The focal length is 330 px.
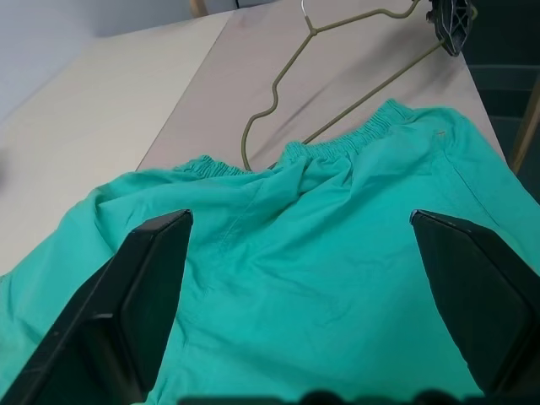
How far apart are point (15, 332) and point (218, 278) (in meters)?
0.172

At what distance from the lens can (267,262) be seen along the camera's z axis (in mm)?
256

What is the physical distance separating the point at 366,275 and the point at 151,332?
18.6 centimetres

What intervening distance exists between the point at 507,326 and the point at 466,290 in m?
0.014

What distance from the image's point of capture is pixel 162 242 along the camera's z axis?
7.8cm

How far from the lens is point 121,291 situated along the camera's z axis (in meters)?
0.063

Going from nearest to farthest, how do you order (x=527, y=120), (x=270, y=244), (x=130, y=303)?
(x=130, y=303) → (x=270, y=244) → (x=527, y=120)

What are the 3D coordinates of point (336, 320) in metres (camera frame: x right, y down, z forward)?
(0.045, 0.076, 0.215)

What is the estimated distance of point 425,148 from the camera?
0.921 feet

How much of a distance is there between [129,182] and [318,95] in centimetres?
23.8

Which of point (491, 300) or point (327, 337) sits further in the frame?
point (327, 337)

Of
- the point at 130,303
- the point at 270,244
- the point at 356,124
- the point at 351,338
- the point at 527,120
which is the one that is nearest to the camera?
the point at 130,303

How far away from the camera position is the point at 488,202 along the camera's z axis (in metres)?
0.239

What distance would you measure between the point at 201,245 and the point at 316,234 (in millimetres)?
94

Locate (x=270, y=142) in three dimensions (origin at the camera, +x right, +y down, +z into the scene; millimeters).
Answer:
(3, -68, 362)

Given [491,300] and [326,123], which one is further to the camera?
[326,123]

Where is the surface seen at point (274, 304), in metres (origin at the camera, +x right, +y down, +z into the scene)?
(0.005, 0.070, 0.233)

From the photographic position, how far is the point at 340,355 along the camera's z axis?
0.199 m

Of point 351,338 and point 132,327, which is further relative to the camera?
point 351,338

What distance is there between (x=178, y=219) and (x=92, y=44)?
0.926 meters

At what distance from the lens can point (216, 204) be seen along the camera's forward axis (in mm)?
274

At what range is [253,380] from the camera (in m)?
0.200

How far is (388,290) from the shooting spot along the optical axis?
218 mm
